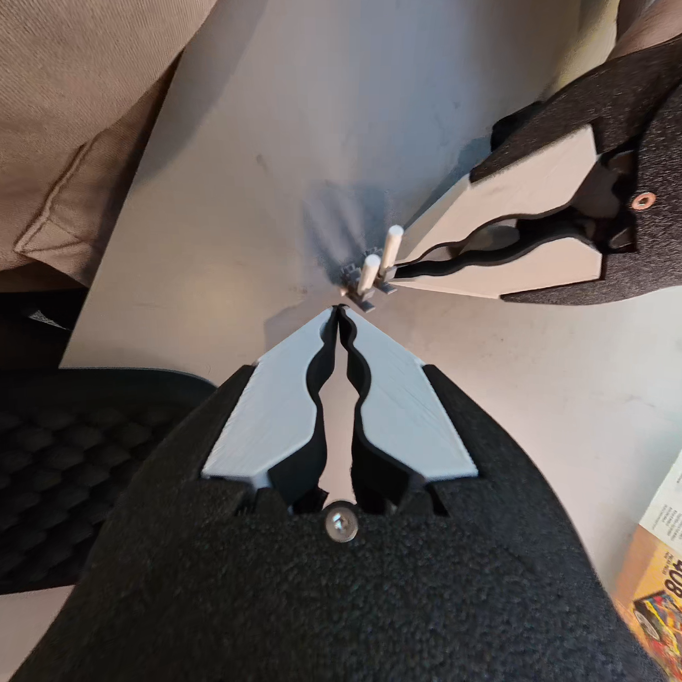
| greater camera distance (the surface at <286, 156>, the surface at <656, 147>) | The surface at <286, 156>. |
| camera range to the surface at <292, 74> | 0.15 m. |
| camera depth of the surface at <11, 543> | 0.15 m. |
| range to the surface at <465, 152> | 0.17 m. |
